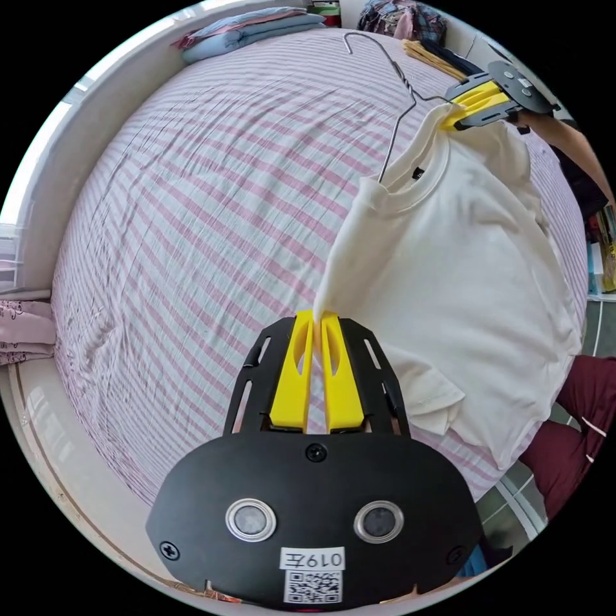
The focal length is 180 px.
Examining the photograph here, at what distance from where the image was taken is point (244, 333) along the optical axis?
250 mm

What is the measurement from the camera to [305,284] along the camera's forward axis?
0.239 meters

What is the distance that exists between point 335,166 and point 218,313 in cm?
28.2

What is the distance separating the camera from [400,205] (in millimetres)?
212

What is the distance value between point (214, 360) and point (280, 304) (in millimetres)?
141

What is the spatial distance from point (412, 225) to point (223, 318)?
30.4 cm

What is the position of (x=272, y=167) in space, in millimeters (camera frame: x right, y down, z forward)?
(-57, -222, 234)

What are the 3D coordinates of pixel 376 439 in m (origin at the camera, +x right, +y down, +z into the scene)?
(0.023, 0.044, 0.049)

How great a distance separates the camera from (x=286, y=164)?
232 millimetres

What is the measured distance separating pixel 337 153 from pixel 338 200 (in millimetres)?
91

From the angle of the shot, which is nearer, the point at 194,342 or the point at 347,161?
the point at 347,161

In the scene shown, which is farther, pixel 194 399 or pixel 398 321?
pixel 194 399

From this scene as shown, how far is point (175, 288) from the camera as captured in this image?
259 millimetres

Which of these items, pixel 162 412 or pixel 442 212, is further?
pixel 162 412

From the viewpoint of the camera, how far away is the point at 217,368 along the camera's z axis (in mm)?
257

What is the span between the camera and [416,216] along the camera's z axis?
0.215 metres

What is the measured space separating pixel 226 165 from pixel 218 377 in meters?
0.360

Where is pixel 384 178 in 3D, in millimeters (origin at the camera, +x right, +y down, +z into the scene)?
(110, -189, 212)

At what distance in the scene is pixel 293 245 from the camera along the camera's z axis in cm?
24.0

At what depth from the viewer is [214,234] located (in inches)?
9.76

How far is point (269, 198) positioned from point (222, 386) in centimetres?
30.1
